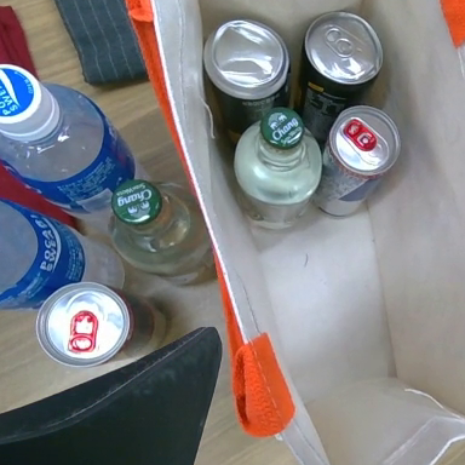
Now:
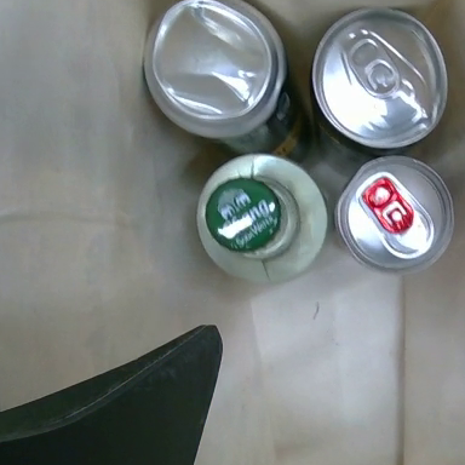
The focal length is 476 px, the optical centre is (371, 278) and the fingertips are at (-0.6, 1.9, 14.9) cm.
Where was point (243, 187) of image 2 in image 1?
[281, 111]
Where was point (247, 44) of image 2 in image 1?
[267, 43]
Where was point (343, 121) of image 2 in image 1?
[328, 72]
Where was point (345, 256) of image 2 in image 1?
[322, 215]
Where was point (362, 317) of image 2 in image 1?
[339, 258]
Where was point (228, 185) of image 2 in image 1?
[272, 112]
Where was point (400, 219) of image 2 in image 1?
[367, 142]
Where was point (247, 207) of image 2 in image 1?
[285, 122]
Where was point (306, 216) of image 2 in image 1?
[309, 147]
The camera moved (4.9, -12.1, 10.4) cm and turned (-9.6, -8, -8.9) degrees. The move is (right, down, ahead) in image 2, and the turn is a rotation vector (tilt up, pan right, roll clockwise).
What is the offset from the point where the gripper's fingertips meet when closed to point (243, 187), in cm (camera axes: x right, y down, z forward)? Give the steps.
Same point in image 1: (281, 111)
Lens distortion: small
With the camera's turn undone = (281, 111) rotated by (9.6, 8, 8.9) degrees = (379, 10)
Parallax in y = 10 - 187 = -177 px
Pixels from centre = 10 - 278 = -268 px
Depth = (focal length × move down - pixels from centre × move ahead) / parallax = (476 × (-12.1) - (-268) × 10.4) / (-177) = (-5759.6 - (-2787.2)) / (-177) = -2972.4 / (-177) = 16.8 cm
Right of the camera = (x - centre x) × depth / focal length = (243 - 371) × 16.8 / 476 = -4.5 cm
Down from the camera = (y - centre y) × depth / focal length = (187 - 278) × 16.8 / 476 = -3.2 cm
Offset = (right, down, depth) - fingertips = (-4.5, -3.2, 16.8) - (-0.6, 1.9, 14.9) = (-3.9, -5.1, 1.9) cm
Between the fingers? no
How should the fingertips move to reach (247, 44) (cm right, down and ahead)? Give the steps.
Same point in image 1: (267, 43)
Lens distortion: small
With the camera's turn undone = (267, 43) rotated by (9.6, 8, 8.9) degrees = (375, -71)
Parallax in x = 375 - 247 = 128 px
Pixels from centre = 375 - 371 = 4 px
Depth = (focal length × move right - pixels from centre × move ahead) / parallax = (476 × 4.9 - 4 × 10.4) / 128 = (2332.4 - 41.6) / 128 = 2290.8 / 128 = 17.9 cm
Right of the camera = (x - centre x) × depth / focal length = (247 - 371) × 17.9 / 476 = -4.7 cm
Down from the camera = (y - centre y) × depth / focal length = (44 - 278) × 17.9 / 476 = -8.8 cm
Offset = (right, down, depth) - fingertips = (-4.7, -8.8, 17.9) - (-0.6, 1.9, 14.9) = (-4.1, -10.7, 3.0) cm
Between the fingers? no
